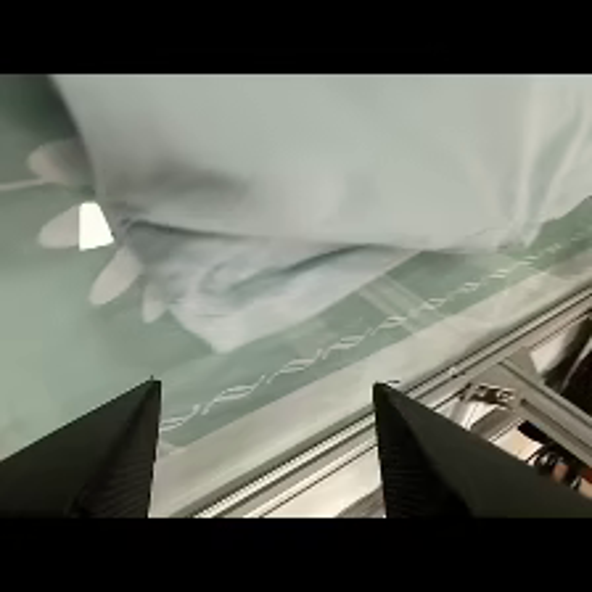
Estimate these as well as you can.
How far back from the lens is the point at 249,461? About 32.4 cm
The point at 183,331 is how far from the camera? About 23.4 cm
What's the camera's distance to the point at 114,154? About 17.2 cm
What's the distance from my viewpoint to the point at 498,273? About 40.2 cm
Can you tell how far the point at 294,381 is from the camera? About 30.8 cm
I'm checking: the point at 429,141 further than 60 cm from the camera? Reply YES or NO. NO
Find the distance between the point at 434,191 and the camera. About 29.8 cm
